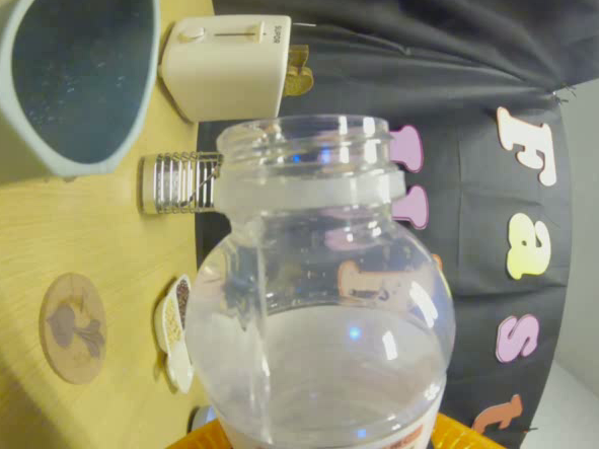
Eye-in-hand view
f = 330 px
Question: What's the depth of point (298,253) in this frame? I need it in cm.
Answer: 6.8 centimeters

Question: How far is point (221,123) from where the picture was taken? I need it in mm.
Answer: 807 millimeters

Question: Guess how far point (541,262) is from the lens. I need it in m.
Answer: 0.988 meters

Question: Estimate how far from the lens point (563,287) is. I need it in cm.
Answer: 101.4 centimeters

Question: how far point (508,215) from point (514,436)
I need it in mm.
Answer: 1052 millimeters

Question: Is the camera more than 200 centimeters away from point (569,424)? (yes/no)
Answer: no

